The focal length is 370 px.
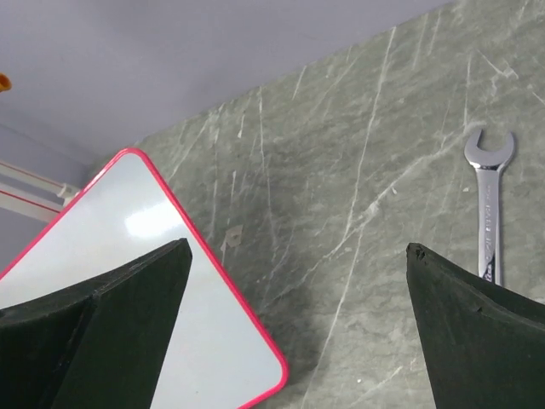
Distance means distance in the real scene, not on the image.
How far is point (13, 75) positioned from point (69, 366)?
2.573 feet

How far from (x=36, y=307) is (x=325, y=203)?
1.292ft

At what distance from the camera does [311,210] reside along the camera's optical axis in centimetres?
47.1

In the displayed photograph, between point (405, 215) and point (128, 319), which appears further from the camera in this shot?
point (405, 215)

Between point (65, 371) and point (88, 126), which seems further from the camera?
point (88, 126)

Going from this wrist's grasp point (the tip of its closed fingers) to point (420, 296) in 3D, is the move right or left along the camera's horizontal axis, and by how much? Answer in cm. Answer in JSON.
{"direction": "right", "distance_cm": 4.2}

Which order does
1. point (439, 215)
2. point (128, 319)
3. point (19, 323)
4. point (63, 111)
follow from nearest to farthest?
point (19, 323) → point (128, 319) → point (439, 215) → point (63, 111)

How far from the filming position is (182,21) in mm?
546

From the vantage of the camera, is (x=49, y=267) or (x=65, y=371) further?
(x=49, y=267)

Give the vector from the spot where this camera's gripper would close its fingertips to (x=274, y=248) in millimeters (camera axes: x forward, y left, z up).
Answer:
(336, 6, -39)

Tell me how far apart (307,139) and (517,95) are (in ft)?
0.863

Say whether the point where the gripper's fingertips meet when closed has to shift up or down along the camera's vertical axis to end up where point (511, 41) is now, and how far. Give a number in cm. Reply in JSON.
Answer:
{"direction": "up", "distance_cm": 20.1}

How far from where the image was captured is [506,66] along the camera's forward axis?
377mm

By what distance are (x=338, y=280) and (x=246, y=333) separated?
114 mm

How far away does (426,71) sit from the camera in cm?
43.9

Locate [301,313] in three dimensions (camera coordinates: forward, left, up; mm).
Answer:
(424, -35, -126)

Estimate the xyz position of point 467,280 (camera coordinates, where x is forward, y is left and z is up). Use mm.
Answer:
(97, -54, -21)

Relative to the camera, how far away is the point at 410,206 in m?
0.389

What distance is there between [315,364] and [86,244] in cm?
29.1

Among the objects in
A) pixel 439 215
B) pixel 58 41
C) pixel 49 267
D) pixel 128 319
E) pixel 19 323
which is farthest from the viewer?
pixel 58 41

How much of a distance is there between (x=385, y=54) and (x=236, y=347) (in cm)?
41.5

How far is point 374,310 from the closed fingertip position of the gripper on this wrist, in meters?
0.258

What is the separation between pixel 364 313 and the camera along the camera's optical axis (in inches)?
14.82

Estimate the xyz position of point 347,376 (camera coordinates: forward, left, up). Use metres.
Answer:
(0.364, -0.076, -0.172)

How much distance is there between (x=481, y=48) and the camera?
403mm

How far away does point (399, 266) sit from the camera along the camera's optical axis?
372 mm

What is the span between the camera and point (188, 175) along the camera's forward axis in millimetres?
671
